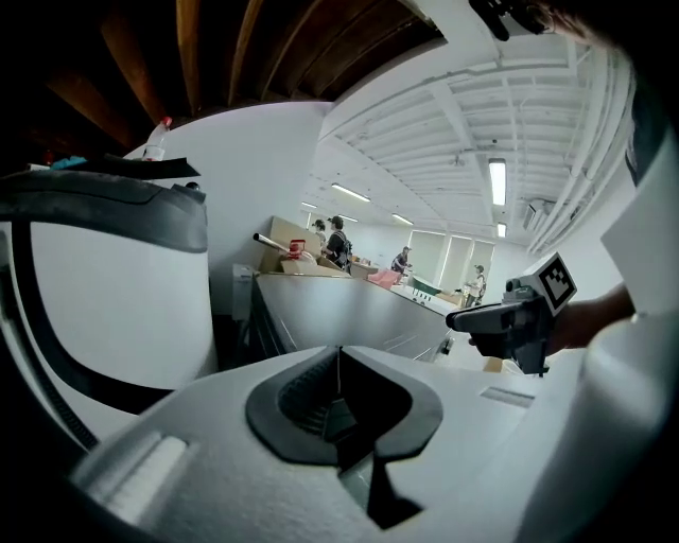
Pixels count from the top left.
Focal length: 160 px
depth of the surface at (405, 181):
3.20 metres
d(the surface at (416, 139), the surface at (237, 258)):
2.70 metres
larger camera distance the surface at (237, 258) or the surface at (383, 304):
the surface at (237, 258)
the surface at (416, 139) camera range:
1.76 metres
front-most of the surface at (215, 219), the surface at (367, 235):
the surface at (215, 219)
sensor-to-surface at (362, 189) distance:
4.31 metres
